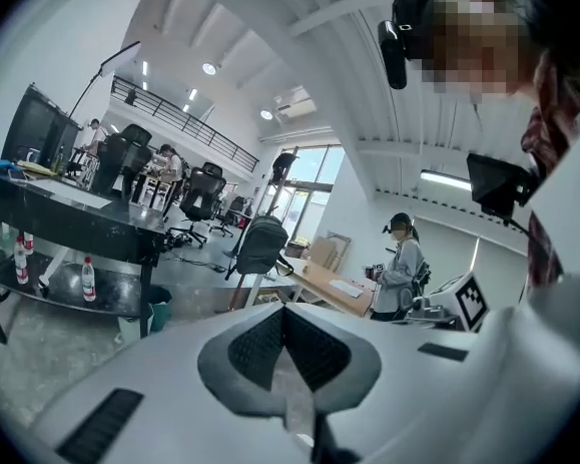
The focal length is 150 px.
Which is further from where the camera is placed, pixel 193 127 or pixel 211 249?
pixel 193 127

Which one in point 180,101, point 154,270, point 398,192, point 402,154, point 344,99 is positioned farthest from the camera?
point 180,101

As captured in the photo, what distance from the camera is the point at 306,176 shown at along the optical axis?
578.7 centimetres

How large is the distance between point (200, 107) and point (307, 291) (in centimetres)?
787.8

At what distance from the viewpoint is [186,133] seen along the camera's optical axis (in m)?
4.627

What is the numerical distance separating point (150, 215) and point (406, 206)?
4.431 meters

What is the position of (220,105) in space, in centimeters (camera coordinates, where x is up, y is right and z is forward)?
(537.1, -288.0, 486.1)

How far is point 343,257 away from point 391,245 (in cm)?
122.7

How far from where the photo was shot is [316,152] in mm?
5761

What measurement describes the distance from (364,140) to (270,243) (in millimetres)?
2383

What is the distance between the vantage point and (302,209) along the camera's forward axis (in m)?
5.546

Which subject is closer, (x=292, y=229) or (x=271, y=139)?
(x=292, y=229)

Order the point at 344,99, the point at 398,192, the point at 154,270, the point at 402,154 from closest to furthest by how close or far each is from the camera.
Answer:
the point at 154,270
the point at 344,99
the point at 402,154
the point at 398,192

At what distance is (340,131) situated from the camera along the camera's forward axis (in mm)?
1910

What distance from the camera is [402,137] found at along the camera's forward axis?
1.718 metres

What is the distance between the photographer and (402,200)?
3.265 m

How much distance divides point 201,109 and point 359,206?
24.156 ft

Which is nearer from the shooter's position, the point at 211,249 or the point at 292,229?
the point at 211,249

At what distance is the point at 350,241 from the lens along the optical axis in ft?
12.680

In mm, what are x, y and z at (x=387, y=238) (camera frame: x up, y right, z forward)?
(-159, 2353, 3345)

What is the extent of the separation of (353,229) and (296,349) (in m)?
4.168

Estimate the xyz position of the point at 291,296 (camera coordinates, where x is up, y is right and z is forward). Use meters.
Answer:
(-1.006, 0.021, 2.273)

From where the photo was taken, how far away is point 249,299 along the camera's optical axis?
148.6cm
